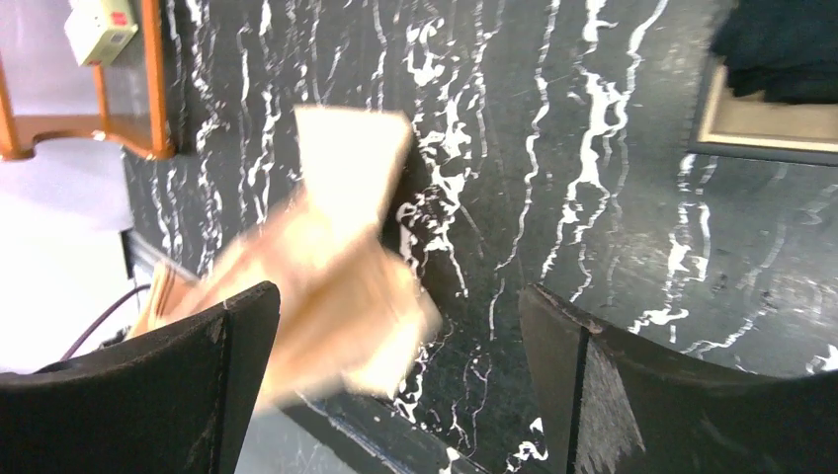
How far should the hand move laterally to line up with the cloth at (775,39) (m)? Tell me briefly.
My estimate is 0.132 metres right.
